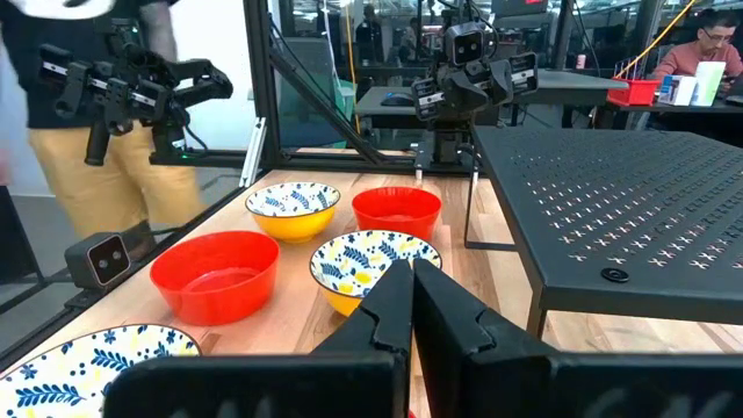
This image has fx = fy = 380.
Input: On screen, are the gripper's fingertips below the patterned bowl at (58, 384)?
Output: no
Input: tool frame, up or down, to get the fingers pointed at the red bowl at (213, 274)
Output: down
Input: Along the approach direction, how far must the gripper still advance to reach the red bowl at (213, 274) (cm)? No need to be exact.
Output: approximately 27cm
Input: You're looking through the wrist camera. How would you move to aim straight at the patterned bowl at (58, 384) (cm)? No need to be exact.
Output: 22cm to the left; 14cm down
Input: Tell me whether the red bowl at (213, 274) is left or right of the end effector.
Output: left
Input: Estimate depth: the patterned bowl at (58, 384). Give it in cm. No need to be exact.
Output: approximately 24cm
